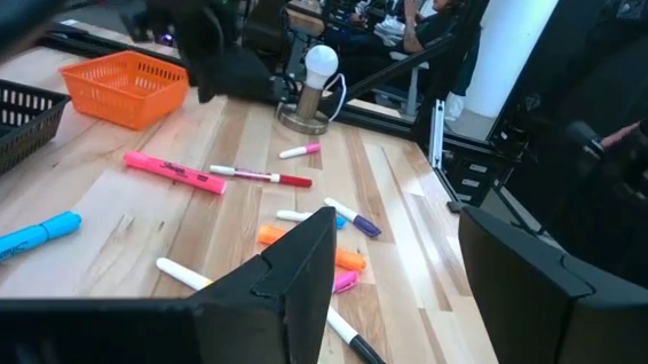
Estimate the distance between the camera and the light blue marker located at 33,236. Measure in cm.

30.1

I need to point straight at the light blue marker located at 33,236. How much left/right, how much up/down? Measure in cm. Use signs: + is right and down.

[-28.4, 10.5]

